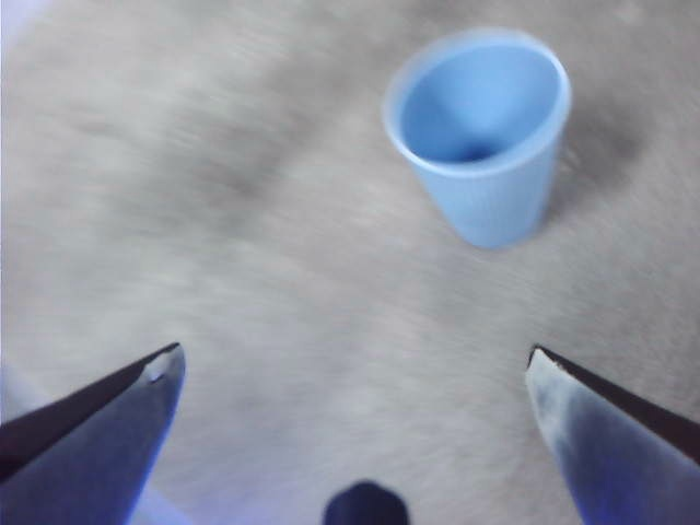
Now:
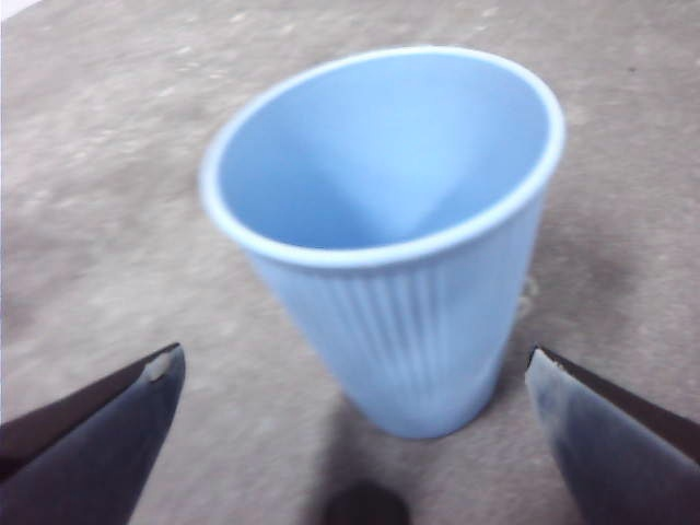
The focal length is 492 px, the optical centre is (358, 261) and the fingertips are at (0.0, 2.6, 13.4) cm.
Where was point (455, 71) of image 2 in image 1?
[510, 56]
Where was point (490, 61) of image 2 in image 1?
[528, 47]
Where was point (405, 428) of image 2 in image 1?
[482, 243]
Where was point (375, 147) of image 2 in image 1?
[468, 94]
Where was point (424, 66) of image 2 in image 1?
[495, 54]
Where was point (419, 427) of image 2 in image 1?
[489, 242]
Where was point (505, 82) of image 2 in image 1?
[536, 62]
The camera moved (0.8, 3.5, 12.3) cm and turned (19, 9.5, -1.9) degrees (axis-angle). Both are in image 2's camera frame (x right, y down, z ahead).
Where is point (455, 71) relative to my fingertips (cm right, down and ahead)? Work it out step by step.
In image 1: (510, 56)
Lens distortion: small
With the camera's turn undone = (510, 56) rotated by (-19, -9.5, 1.9) degrees = (419, 237)
Parallax in y = 237 - 71 = 166 px
Pixels from centre = 237 - 261 = -24 px
Depth = (focal length * move down - pixels from centre * move ahead) / parallax = (492 * 3.5 - (-24) * 12.3) / 166 = (1722 - (-295.2)) / 166 = 2017.2 / 166 = 12.2 cm
Right of the camera = (x - centre x) * depth / focal length = (455 - 358) * 12.2 / 492 = 2.4 cm
Down from the camera = (y - centre y) * depth / focal length = (71 - 261) * 12.2 / 492 = -4.7 cm
From the fingertips = (right, down, depth) - fingertips = (2.4, -4.7, 12.2) - (0.0, 2.6, 13.4) = (2.4, -7.3, -1.2) cm
Is that point where the fingertips would close? no
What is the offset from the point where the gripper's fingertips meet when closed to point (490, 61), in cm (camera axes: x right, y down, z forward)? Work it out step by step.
In image 1: (528, 47)
Lens distortion: small
With the camera's turn undone = (528, 47) rotated by (-19, -9.5, 1.9) degrees = (435, 231)
Parallax in y = 231 - 61 = 170 px
Pixels from centre = 231 - 261 = -30 px
Depth = (focal length * move down - pixels from centre * move ahead) / parallax = (492 * 3.5 - (-30) * 12.3) / 170 = (1722 - (-369)) / 170 = 2091 / 170 = 12.3 cm
Right of the camera = (x - centre x) * depth / focal length = (490 - 358) * 12.3 / 492 = 3.3 cm
Down from the camera = (y - centre y) * depth / focal length = (61 - 261) * 12.3 / 492 = -5.0 cm
From the fingertips = (right, down, depth) - fingertips = (3.3, -5.0, 12.3) - (0.0, 2.6, 13.4) = (3.3, -7.6, -1.1) cm
Is that point where the fingertips would close? no
